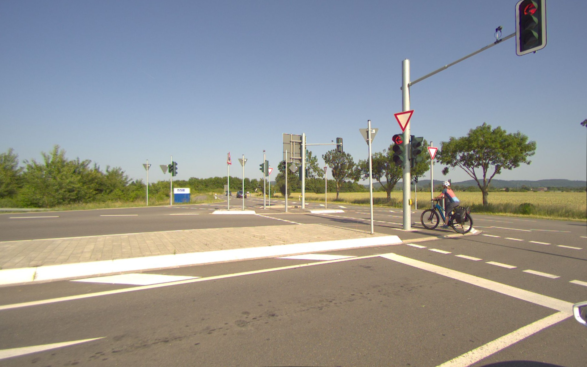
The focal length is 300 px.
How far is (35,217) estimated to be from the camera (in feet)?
37.2

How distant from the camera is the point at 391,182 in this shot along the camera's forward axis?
45892 mm

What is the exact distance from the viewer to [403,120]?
436 inches

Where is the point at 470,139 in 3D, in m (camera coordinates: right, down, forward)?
(18.48, -4.69, 31.73)

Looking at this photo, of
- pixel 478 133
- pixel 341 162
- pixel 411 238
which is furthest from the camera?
pixel 341 162

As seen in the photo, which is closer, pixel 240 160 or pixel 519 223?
pixel 519 223

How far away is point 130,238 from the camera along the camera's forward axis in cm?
699

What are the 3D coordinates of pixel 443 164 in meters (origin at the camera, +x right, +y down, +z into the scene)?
(18.12, -2.46, 36.86)

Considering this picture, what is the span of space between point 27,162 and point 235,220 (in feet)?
105

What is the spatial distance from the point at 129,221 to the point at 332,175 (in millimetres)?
52373

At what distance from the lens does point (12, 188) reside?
2961 centimetres

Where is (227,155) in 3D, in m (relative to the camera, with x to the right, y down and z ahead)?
(-4.06, -1.72, 17.85)

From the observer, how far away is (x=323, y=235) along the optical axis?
782cm

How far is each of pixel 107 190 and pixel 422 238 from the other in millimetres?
36964

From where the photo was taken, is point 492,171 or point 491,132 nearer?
point 491,132

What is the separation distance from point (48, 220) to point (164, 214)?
4318 mm

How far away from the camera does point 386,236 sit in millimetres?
8311

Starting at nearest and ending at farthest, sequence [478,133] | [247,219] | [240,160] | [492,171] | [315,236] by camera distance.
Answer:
1. [315,236]
2. [247,219]
3. [240,160]
4. [478,133]
5. [492,171]

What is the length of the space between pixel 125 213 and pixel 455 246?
43.0ft

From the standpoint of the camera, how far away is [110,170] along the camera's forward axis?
1554 inches

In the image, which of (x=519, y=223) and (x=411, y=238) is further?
(x=519, y=223)

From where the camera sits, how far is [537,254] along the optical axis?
6848 mm

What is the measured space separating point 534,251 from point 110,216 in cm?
1445
